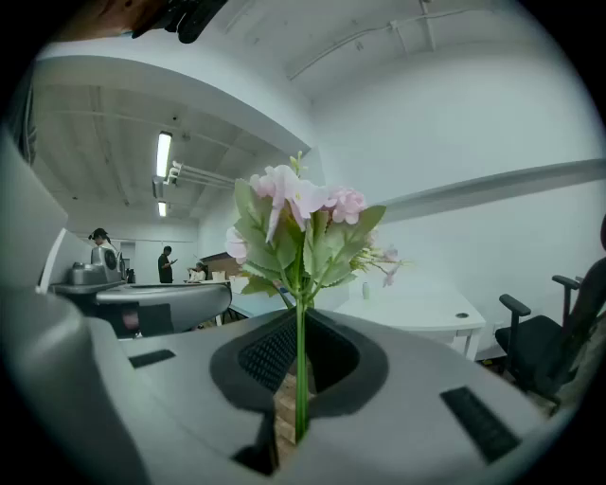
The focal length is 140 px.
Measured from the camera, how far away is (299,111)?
1206 mm

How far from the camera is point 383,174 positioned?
37.84 inches

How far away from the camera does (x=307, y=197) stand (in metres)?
0.104

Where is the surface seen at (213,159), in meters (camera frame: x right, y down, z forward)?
(-1.696, -1.537, 2.224)

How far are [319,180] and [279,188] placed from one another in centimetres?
116.0

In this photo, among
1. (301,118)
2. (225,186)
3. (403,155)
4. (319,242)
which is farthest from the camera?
(225,186)

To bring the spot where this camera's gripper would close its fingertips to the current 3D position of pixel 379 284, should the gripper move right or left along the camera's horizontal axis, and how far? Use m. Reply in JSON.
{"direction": "right", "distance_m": 0.651}

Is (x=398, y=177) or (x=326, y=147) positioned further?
(x=326, y=147)

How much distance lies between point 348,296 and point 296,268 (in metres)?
1.123

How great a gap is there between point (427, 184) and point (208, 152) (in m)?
3.064

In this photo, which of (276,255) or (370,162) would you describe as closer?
(276,255)

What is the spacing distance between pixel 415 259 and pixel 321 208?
1214 mm

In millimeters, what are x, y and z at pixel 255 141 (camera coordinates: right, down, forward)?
(-801, -1650, 2028)

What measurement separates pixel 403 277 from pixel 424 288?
190mm

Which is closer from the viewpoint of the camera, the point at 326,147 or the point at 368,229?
the point at 368,229

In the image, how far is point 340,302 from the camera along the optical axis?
111.0cm

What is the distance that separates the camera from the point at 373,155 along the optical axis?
100.2 cm

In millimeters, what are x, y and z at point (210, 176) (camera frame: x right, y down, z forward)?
(-1829, -1271, 2394)

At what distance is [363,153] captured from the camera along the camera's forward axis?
1.056 metres

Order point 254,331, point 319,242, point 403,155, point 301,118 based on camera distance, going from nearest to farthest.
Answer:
point 254,331
point 319,242
point 403,155
point 301,118

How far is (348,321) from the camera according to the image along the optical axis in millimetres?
84

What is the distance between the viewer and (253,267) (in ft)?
0.351

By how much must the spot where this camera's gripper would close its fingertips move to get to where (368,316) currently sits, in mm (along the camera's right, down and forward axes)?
(379, 380, 613)

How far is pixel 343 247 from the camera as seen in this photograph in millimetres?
107

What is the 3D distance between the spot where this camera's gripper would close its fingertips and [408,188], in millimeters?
1147

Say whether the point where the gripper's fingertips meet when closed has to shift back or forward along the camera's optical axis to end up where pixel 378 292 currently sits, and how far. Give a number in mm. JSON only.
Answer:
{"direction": "forward", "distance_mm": 999}

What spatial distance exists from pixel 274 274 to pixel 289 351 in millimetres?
57
